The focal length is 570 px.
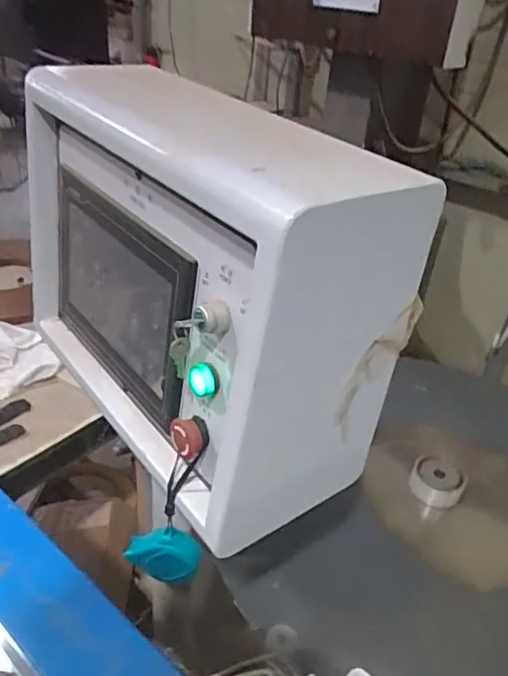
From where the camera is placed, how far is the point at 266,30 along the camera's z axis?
2355 millimetres

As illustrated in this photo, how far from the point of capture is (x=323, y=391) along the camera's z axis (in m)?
0.502

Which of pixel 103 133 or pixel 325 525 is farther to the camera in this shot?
pixel 325 525

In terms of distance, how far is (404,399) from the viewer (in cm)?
110.9

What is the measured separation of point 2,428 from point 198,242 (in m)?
0.708

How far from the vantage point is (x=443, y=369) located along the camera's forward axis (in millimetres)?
1174

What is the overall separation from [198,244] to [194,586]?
46.64 inches

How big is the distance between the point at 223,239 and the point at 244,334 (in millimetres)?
78

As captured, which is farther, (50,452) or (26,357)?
(26,357)

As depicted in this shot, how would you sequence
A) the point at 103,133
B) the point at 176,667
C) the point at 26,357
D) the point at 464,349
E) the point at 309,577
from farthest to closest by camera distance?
the point at 464,349 → the point at 26,357 → the point at 309,577 → the point at 176,667 → the point at 103,133

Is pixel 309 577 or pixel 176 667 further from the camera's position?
pixel 309 577

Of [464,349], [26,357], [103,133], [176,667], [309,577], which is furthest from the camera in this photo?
[464,349]

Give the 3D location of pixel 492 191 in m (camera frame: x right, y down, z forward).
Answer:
(0.824, -0.507, 2.000)

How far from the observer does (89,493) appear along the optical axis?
5.637 feet

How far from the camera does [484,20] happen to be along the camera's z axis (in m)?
1.927

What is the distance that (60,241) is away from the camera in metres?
0.734

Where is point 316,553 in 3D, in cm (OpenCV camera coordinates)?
(9.1, 31.4, 82.6)

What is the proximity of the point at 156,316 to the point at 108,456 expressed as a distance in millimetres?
1413

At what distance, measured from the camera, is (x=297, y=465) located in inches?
20.54

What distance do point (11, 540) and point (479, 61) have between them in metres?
2.243

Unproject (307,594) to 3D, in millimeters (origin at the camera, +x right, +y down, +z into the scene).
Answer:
(76, 366, 809)

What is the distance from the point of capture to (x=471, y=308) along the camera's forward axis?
2.238 m

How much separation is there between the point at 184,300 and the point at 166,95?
28.9 cm
